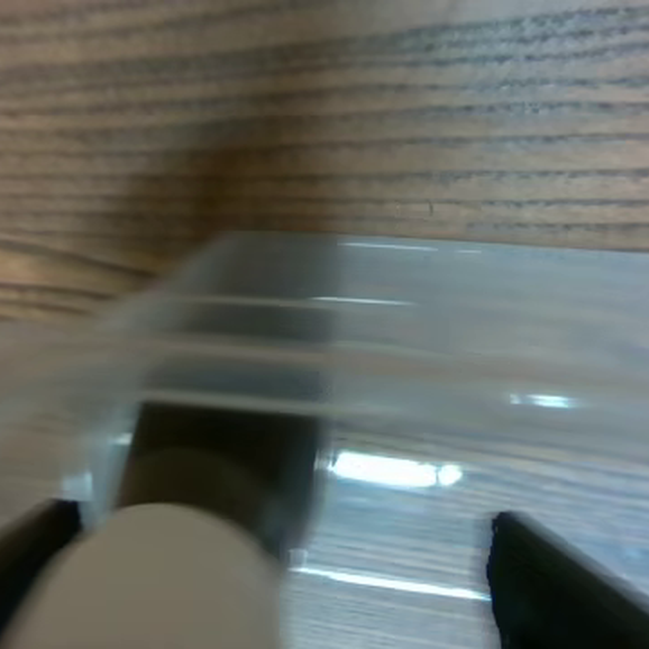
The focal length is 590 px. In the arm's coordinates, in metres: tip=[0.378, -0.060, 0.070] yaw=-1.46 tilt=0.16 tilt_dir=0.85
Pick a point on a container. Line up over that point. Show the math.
Container: at (601, 390)
Spot straight below the gripper: (307, 358)
Error right in the picture ≈ 0.081 m
Error up in the picture ≈ -0.005 m
Picture right, in the arm's axes = (cos(yaw), sin(yaw)) = (cos(-1.46), sin(-1.46)) = (0.111, -0.994)
Picture up, in the arm's axes = (-sin(yaw), cos(yaw)) = (0.994, 0.111)
Move = error right * picture right + error up * picture up = 0.081 * (0.111, -0.994) + (-0.005) * (0.994, 0.111) = (0.004, -0.081) m
Goal = tip + move = (0.378, -0.060) + (0.004, -0.081) = (0.382, -0.141) m
Length of the move = sqrt(0.004^2 + (-0.081)^2) = 0.081 m
Lined up before moving (within 0.02 m)? 0.081 >= 0.02, so no
